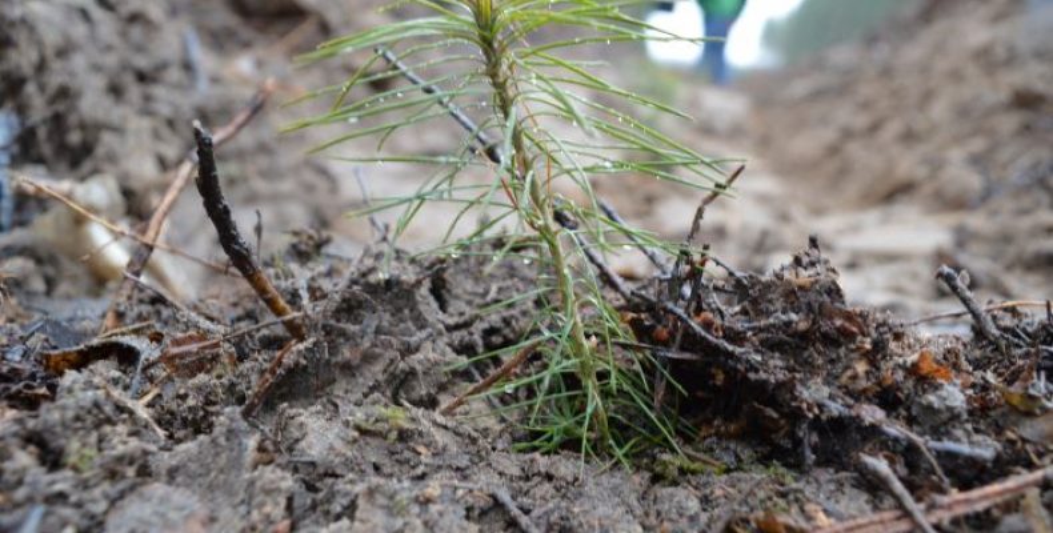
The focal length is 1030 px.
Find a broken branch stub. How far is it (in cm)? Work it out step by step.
Position in the image: (233, 233)
Edge pixels: (193, 124), (295, 337)
Apparent size = √((295 − 193)² + (337 − 124)²) = 236 px
Actual size ≈ 6.2 cm
Depth = focal length × actual size ÷ apparent size = 1030 × 6.2 ÷ 236 = 27.1 cm
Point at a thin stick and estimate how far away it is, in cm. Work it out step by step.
Position in the image: (169, 203)
Edge pixels: (103, 331), (268, 80)
Apparent size = √((268 − 103)² + (331 − 80)²) = 300 px
Actual size ≈ 10.8 cm
Depth = focal length × actual size ÷ apparent size = 1030 × 10.8 ÷ 300 = 37.1 cm
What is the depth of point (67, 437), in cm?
23.5
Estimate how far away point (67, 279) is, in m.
0.442
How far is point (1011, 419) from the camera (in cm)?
26.0
